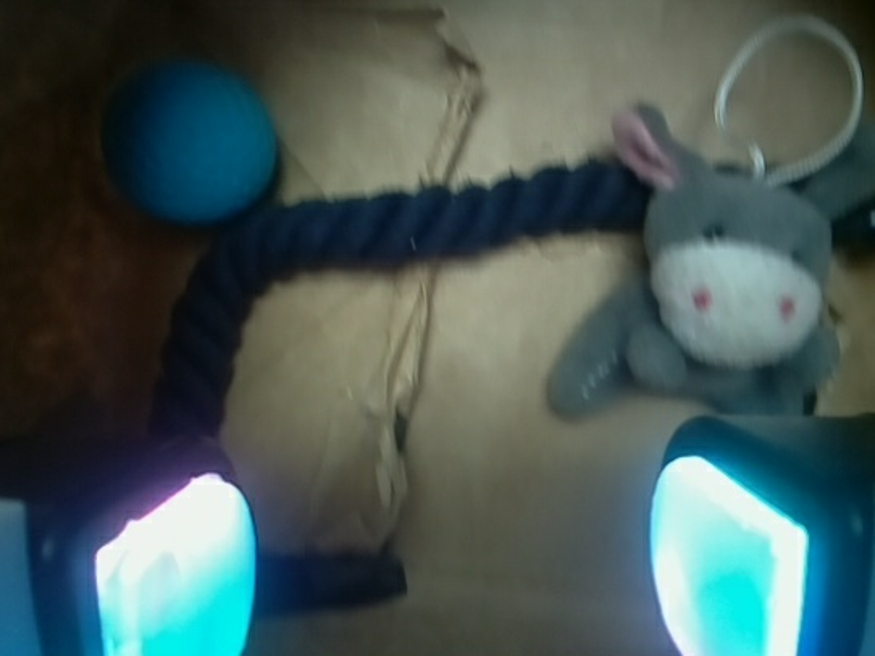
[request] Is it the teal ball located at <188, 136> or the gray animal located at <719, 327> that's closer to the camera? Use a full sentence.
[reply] Between the gray animal located at <719, 327> and the teal ball located at <188, 136>, the nearer to the camera turns out to be the gray animal.
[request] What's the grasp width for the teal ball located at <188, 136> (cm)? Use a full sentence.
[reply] The real width of the teal ball located at <188, 136> is roughly 3.9 cm.
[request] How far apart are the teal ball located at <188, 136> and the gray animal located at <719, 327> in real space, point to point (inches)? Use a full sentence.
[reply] The distance separating the teal ball located at <188, 136> and the gray animal located at <719, 327> is roughly 4.7 in.
